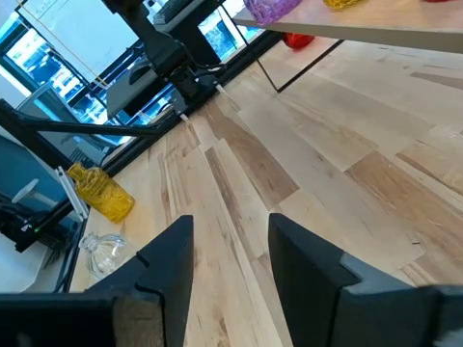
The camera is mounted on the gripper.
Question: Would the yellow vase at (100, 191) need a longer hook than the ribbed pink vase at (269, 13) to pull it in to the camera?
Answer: Yes

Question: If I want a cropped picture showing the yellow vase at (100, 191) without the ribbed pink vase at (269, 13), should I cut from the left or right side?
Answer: Right

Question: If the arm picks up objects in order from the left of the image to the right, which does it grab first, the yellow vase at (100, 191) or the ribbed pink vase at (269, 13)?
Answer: The yellow vase

